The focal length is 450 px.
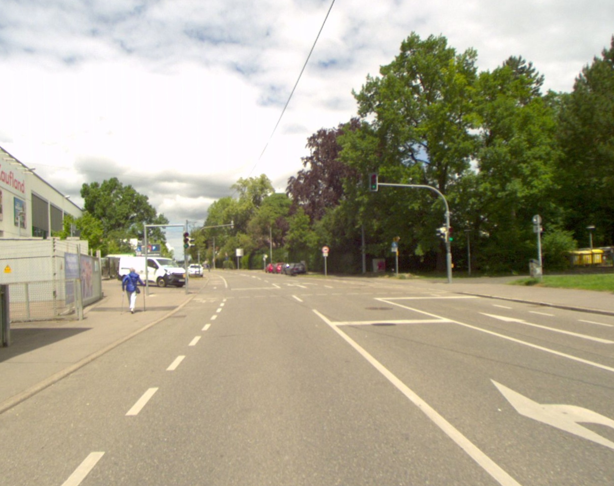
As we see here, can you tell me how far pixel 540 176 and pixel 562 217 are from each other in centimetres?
2016

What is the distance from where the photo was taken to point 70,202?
62258 mm

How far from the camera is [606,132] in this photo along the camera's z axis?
29.4m

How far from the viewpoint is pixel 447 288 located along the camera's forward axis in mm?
23650

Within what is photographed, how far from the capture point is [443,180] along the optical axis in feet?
128

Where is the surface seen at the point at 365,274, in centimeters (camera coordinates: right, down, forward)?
(517, 294, 4215)

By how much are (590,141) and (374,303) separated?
19.7 metres

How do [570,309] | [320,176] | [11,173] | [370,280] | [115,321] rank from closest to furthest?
[115,321] → [570,309] → [370,280] → [11,173] → [320,176]

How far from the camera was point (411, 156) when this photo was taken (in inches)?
1516

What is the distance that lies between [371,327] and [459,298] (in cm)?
882

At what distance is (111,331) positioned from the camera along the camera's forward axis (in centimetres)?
1106

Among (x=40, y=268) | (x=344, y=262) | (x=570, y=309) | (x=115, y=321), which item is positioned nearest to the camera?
(x=115, y=321)

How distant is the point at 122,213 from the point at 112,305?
6181 cm

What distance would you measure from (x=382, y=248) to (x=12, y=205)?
33.0 m

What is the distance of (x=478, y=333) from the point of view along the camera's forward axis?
10.0 meters

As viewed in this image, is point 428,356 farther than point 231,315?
No

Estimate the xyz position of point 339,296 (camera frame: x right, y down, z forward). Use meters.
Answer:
(1.32, 2.34, 19.59)

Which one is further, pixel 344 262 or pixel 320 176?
pixel 320 176

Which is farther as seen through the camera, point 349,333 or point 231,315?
point 231,315

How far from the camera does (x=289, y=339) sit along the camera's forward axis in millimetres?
9537

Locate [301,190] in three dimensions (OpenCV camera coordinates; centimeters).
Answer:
(-102, -675, 5918)

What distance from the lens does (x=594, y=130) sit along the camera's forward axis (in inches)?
1081

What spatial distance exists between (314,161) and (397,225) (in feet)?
103
